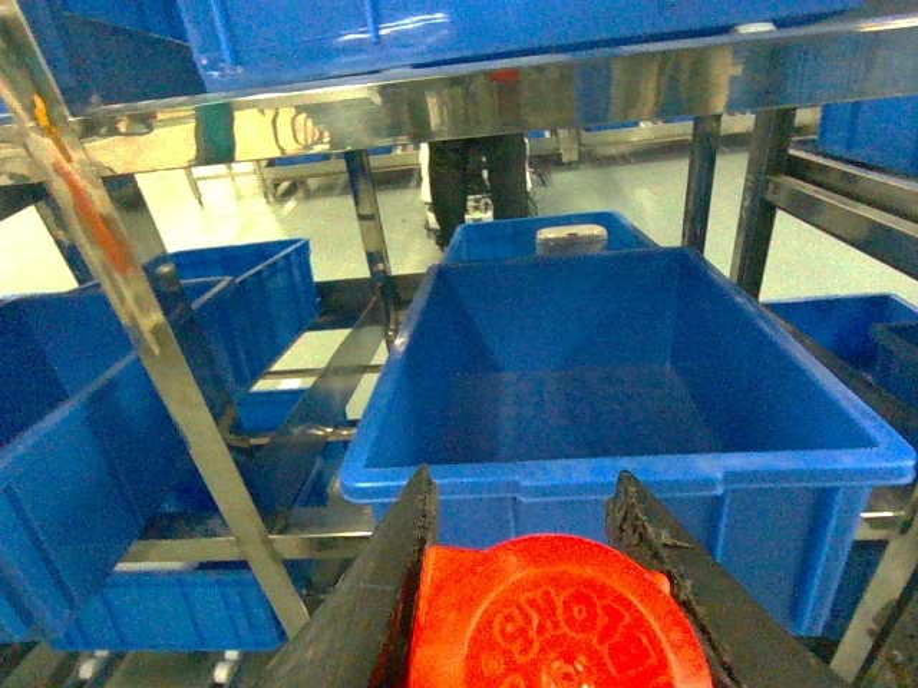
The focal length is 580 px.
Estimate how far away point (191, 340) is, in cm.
47.7
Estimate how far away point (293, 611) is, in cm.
65.3
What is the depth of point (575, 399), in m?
0.761
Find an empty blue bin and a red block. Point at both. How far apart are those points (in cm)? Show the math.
Empty blue bin: at (803, 531), depth ≈ 36.2 cm
Red block: at (561, 618), depth ≈ 6.7 cm
Offset across the image ≈ 21.9 cm
Depth offset = 36.2 - 6.7 = 29.5 cm
Total distance = √(offset across the image² + depth offset²) = √(21.9² + 29.5²) = 36.7 cm
